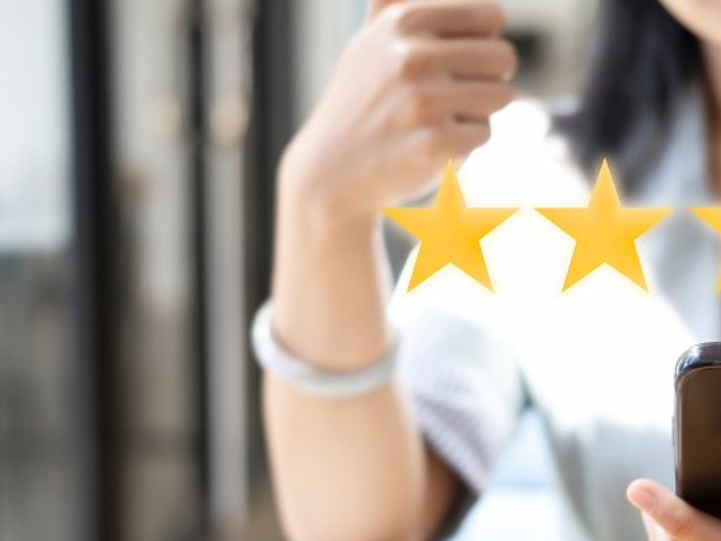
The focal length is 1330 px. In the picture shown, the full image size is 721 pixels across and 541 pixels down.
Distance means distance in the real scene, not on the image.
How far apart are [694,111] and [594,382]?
277mm

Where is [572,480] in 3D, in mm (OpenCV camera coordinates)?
(192, 191, 1187)

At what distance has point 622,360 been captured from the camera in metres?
1.14

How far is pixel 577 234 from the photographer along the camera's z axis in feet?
2.18

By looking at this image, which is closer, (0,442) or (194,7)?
(0,442)

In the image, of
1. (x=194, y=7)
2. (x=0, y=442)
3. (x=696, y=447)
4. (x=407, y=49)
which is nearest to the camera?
(x=696, y=447)

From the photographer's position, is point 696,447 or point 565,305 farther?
point 565,305

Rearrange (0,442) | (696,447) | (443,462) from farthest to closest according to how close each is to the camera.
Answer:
(0,442) > (443,462) > (696,447)

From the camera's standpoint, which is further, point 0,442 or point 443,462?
point 0,442

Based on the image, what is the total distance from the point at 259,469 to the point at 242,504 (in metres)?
0.25

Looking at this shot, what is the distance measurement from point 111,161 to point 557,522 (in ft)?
5.69

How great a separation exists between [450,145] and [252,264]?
3.58 meters

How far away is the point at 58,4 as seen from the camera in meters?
2.61

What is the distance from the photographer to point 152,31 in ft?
10.8

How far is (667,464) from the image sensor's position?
1.11 m

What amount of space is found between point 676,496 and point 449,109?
340mm

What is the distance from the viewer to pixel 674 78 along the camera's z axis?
1.25 metres

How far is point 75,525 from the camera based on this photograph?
2.72 meters

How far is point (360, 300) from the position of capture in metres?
0.96

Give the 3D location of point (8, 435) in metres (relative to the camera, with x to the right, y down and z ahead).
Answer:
(-0.58, 0.28, 2.28)

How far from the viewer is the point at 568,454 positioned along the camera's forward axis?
1185mm

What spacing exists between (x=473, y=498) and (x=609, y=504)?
0.40 feet

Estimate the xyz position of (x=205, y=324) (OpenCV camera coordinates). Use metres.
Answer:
(-0.45, 0.16, 3.92)
